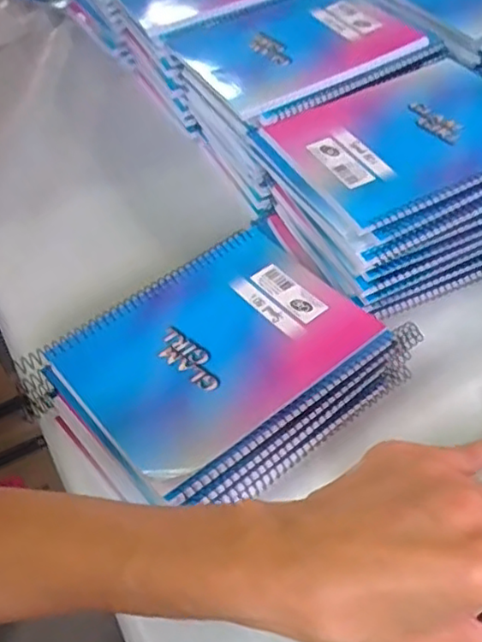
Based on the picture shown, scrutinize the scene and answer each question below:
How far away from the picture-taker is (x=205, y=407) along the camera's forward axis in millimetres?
434

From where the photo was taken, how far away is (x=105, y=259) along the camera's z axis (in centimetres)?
67.7

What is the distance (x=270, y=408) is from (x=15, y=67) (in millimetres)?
716

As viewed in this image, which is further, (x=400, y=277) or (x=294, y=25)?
(x=294, y=25)

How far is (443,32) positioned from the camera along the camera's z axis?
641mm

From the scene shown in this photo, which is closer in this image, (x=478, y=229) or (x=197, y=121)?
(x=478, y=229)

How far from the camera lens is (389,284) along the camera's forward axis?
0.524 m

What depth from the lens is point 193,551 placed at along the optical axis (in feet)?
0.838

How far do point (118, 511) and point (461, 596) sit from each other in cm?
14.7

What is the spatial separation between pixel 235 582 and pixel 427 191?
348 mm

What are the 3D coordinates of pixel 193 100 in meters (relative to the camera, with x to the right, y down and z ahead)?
(-0.051, -0.233, 0.703)

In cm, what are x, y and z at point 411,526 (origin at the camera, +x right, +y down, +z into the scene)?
(6.0, 7.3, 22.8)

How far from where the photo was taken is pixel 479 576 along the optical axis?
212mm

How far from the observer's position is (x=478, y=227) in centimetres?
53.1

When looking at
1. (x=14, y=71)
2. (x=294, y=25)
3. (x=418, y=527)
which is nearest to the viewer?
(x=418, y=527)

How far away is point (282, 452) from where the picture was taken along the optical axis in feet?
1.435

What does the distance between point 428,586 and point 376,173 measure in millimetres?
361

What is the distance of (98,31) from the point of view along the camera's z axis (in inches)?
31.85

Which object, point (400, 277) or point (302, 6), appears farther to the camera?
point (302, 6)

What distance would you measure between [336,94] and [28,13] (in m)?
0.583

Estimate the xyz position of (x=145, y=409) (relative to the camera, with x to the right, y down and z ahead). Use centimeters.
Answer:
(-6.5, 6.0, 43.7)

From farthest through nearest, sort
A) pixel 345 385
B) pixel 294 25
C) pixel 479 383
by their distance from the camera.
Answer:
pixel 294 25 > pixel 479 383 > pixel 345 385

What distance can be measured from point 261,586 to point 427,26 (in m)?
0.582
